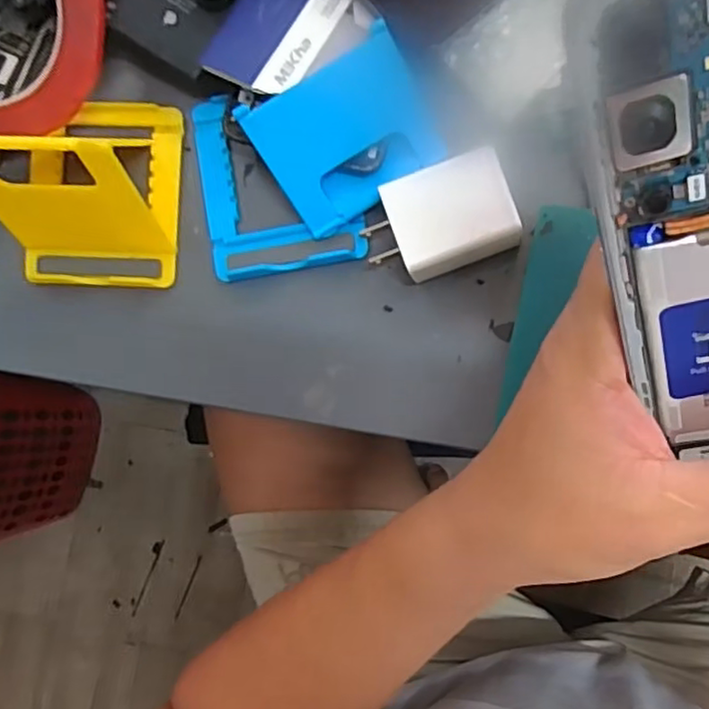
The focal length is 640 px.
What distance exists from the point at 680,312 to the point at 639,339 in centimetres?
1.3

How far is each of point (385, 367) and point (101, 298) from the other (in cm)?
13.4

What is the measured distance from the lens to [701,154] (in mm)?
128

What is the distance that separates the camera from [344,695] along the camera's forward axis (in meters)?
0.30

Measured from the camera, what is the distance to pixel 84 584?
45.17 inches

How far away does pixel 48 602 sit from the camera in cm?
112.7

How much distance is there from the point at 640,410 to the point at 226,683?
10.08 inches

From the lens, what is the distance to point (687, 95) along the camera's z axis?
4.76 inches

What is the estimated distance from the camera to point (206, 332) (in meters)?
0.32

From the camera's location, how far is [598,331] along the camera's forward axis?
16.6 cm

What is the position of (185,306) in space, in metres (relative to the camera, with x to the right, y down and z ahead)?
(-0.072, -0.020, 0.319)

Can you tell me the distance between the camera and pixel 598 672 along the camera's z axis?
392mm

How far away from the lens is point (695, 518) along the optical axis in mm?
164

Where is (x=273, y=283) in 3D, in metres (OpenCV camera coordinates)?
(-0.032, -0.030, 0.308)

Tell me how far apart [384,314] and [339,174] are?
0.06 meters

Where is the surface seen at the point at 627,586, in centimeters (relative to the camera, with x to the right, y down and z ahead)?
(41.8, 35.3, 87.4)
